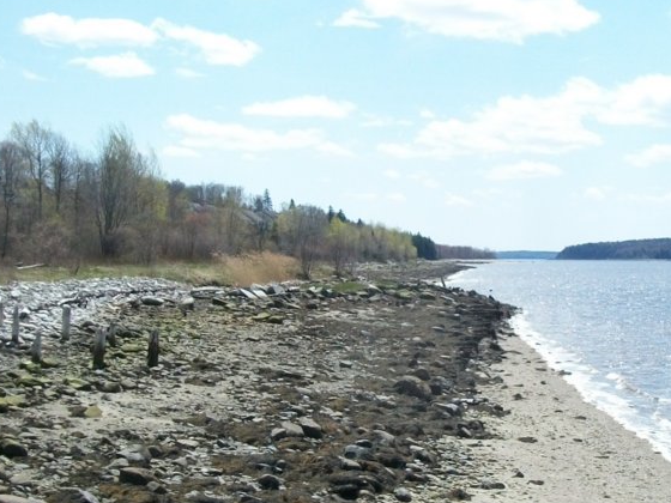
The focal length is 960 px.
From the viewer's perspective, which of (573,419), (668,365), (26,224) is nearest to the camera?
(573,419)

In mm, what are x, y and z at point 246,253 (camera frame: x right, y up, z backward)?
(-6045, -169, -66278)

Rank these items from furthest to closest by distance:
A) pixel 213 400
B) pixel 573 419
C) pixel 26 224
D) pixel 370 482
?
pixel 26 224 → pixel 573 419 → pixel 213 400 → pixel 370 482

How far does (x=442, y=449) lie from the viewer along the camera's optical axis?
689 inches

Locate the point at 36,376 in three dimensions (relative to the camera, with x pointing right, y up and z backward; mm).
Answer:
(-5707, -2417, -18761)

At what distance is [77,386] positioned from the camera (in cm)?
1849

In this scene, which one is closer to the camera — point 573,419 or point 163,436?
point 163,436

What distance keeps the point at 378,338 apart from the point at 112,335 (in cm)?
1294

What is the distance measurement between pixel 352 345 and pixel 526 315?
35808 millimetres

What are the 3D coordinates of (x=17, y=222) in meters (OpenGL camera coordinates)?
(-18.95, 1.69, -59.18)

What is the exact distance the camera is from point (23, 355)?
2109 centimetres

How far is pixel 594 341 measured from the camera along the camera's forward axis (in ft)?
154

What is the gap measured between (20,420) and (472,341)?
25.4m

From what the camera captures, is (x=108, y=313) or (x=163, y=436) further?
(x=108, y=313)

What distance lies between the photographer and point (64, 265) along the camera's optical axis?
52.1 m

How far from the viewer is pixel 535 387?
90.7ft

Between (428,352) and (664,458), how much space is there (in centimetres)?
1432

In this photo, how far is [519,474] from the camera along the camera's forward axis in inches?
631

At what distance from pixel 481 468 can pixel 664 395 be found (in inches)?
577

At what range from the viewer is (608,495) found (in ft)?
49.8

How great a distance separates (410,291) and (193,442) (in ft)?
165

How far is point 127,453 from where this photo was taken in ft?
44.2

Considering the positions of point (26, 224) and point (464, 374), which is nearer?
point (464, 374)
